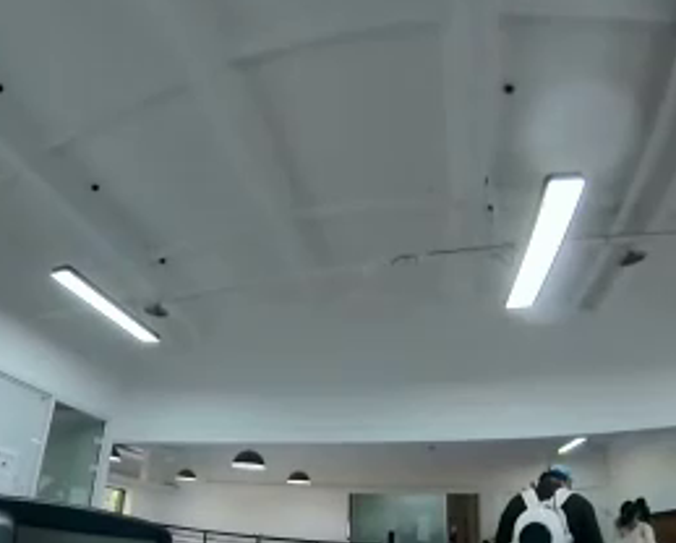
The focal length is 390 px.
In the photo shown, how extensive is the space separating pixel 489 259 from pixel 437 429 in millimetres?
1599

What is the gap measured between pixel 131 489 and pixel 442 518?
19.733 feet

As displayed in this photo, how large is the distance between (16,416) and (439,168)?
159.81 inches

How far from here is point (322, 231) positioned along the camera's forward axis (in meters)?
3.427

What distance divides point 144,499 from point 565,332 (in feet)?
21.301

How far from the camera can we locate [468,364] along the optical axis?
3.841 m

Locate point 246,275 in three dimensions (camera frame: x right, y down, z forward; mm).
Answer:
(-882, 23, 3821)

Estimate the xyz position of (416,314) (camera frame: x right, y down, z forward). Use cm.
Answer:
(82.2, 43.2, 420.6)

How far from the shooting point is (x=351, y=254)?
365.6cm

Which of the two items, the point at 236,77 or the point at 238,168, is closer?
the point at 236,77

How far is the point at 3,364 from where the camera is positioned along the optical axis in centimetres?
254.5

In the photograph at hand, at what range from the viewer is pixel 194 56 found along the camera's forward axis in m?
2.177

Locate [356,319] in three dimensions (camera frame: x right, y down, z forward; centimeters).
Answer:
(20.3, 50.6, 425.1)

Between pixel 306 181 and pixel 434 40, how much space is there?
128.4cm

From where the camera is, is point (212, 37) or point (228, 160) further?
point (228, 160)

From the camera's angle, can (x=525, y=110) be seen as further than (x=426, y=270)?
No

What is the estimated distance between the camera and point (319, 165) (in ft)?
9.522

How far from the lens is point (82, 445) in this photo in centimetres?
337.2

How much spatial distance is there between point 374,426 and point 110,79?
3.503 metres

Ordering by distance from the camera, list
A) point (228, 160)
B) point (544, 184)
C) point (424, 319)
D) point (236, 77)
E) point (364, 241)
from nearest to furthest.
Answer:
point (544, 184)
point (236, 77)
point (228, 160)
point (364, 241)
point (424, 319)

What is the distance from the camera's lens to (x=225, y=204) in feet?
10.240

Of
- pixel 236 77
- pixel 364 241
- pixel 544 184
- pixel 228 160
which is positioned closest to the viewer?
pixel 544 184

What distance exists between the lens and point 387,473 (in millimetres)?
6698
